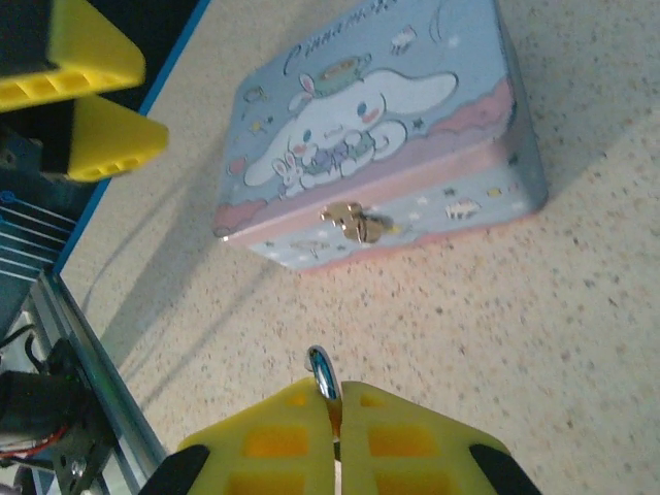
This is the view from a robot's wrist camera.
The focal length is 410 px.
### Need depth of the key at (325, 376) from the camera. I need it in inches.
approximately 3.4 in

### Looking at this photo, what's the depth of the surface at (612, 291)? I need it in inches.
approximately 6.8 in

### Tell me how far into the scene the small pale-gold padlock at (351, 221) sits, measured from the camera. I need it in inches.
approximately 8.1 in

### how far past the surface at (249, 378) is the surface at (189, 258), depth-wise
I need it in inches.
approximately 4.1 in

### I'd like the distance from the camera to the surface at (353, 117). I need it in inches.
approximately 7.8 in

### I need to know which is nearer the camera, the surface at (77, 290) or the surface at (121, 301).
the surface at (121, 301)

### If you measured straight from the small pale-gold padlock at (351, 221) to the key at (325, 376) with a ruler, what would you get? I need it in inches.
approximately 5.1 in

